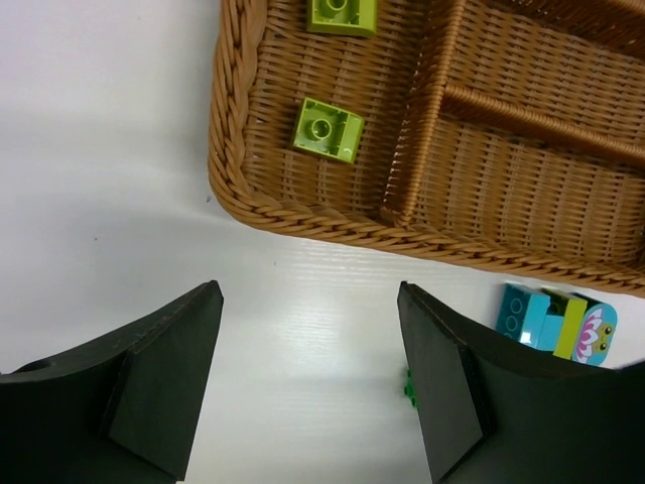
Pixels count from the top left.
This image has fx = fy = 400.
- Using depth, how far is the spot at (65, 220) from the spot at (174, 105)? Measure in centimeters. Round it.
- approx 11 centimeters
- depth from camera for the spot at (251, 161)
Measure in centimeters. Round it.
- Its depth is about 27 centimeters.
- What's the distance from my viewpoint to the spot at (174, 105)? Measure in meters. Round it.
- I'd estimate 0.26 meters.
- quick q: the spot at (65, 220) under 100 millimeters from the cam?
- No.
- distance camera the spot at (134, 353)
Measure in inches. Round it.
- It's roughly 3 inches from the lens.
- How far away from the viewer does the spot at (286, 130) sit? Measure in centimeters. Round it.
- It's about 28 centimeters away.
